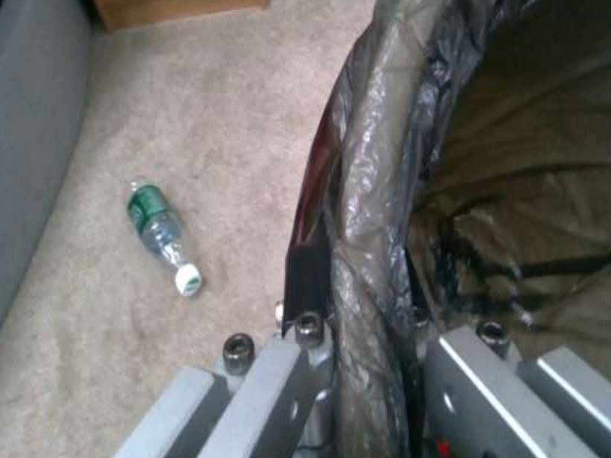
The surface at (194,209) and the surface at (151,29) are 48.4 centimetres apart.
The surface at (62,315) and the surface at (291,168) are 40.6 centimetres apart.
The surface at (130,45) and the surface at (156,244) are 51.9 centimetres apart.
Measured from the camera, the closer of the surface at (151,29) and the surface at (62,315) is the surface at (62,315).
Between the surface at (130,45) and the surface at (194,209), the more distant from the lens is the surface at (130,45).
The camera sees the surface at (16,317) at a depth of 57.9 centimetres.
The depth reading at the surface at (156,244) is 56.5 centimetres.
